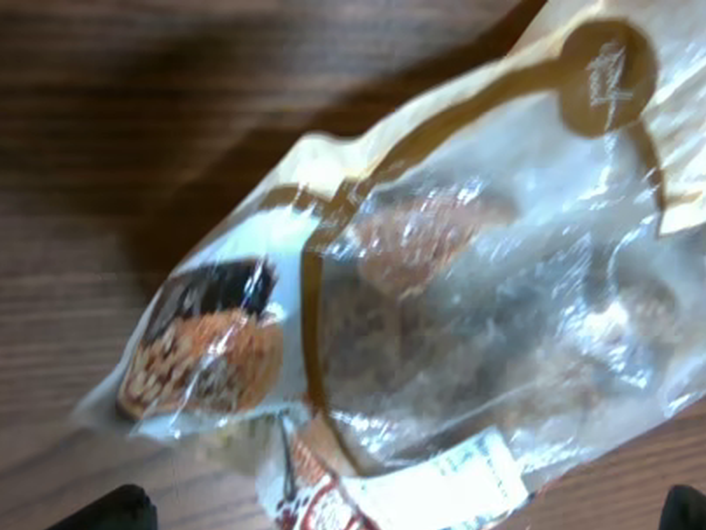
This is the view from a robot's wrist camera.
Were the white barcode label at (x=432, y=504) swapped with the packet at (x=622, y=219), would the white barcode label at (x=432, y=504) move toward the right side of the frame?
yes
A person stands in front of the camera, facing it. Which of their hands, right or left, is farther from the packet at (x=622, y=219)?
right
